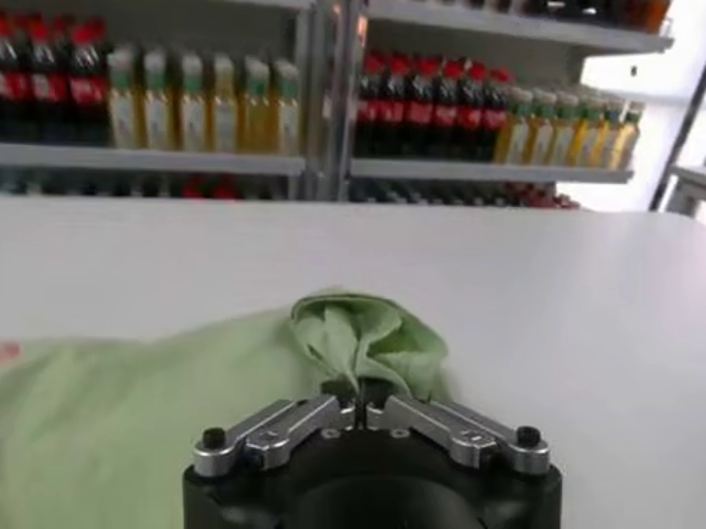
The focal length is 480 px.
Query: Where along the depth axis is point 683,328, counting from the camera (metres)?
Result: 0.459 m
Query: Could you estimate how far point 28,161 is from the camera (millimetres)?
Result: 959 mm
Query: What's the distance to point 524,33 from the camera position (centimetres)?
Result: 116.8 cm
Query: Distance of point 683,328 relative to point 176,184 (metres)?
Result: 1.114 m
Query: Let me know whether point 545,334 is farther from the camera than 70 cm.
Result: No
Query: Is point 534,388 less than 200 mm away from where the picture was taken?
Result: No
